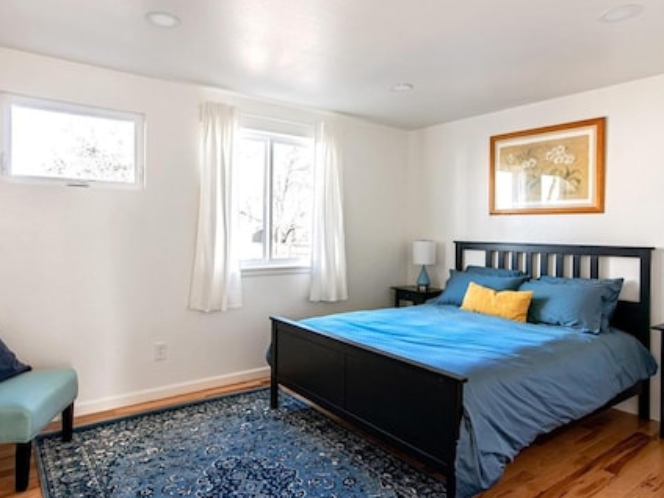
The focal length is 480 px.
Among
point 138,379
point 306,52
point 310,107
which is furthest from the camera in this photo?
point 310,107

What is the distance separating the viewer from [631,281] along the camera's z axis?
3601mm

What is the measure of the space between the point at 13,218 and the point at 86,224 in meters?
0.44

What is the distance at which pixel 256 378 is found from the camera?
4.17m

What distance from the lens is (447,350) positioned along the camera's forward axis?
8.93ft

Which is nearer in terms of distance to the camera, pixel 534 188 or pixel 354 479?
pixel 354 479

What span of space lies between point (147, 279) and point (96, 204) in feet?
2.18

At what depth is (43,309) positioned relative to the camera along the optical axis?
317 cm

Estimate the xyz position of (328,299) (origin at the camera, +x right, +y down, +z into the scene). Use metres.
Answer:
(-0.04, 0.48, 4.51)

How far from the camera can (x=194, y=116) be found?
3.76 m

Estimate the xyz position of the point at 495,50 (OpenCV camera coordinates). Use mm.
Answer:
(1021, -1238, 2992)

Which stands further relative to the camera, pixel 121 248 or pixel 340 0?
pixel 121 248

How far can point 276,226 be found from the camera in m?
4.36

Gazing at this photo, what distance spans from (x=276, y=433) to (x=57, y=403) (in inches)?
51.1

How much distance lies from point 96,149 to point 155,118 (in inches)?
19.5

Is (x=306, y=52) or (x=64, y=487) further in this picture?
(x=306, y=52)

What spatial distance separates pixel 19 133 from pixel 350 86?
2.36 m

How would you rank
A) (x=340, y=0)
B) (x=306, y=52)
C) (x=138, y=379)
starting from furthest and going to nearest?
(x=138, y=379)
(x=306, y=52)
(x=340, y=0)

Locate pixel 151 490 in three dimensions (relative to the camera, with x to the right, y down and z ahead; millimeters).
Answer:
(-910, 1216, 2372)

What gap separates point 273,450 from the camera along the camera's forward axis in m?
2.84

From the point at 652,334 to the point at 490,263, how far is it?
54.4 inches

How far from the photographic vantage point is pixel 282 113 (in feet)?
14.0

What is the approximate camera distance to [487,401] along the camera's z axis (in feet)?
7.47
